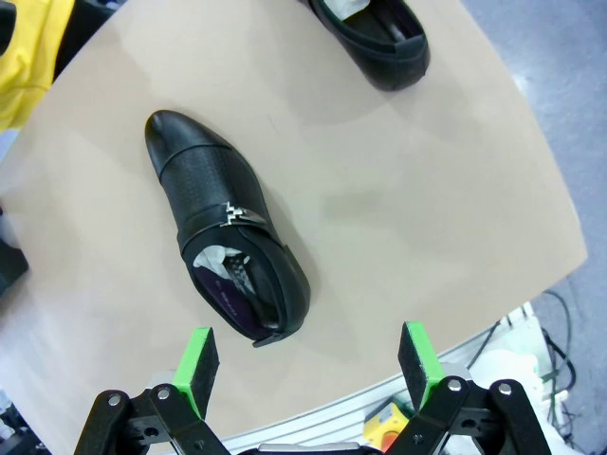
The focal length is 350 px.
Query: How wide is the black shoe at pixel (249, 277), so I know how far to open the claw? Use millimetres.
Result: about 90 mm
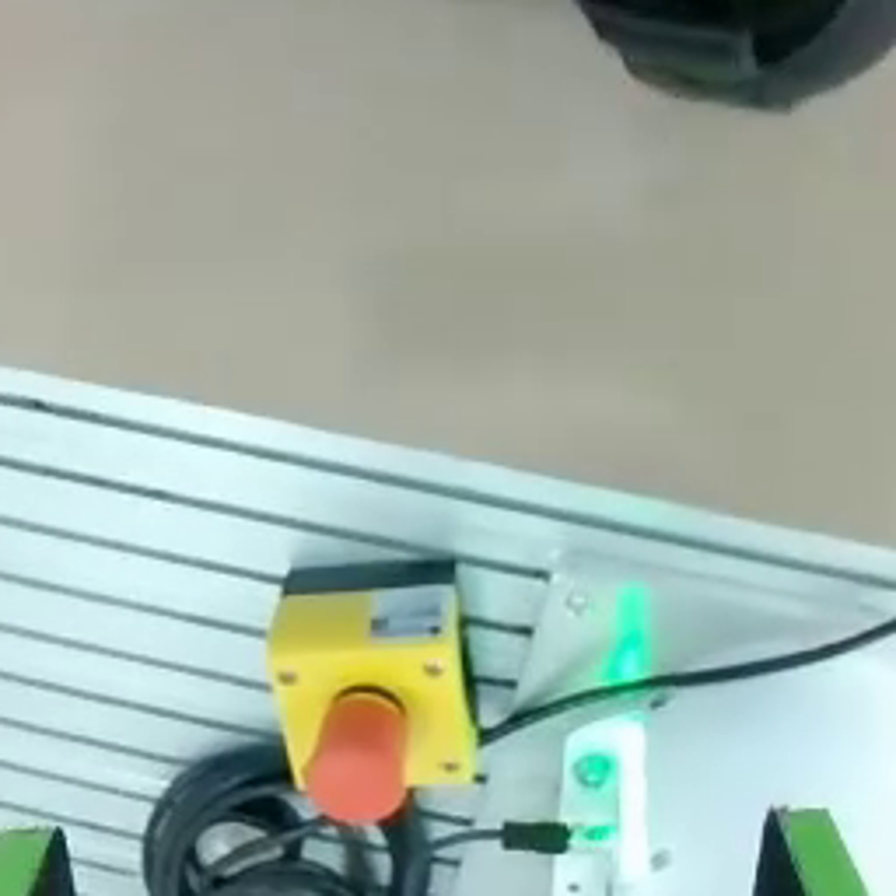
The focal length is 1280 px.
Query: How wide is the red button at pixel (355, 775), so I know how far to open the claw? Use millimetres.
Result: about 33 mm
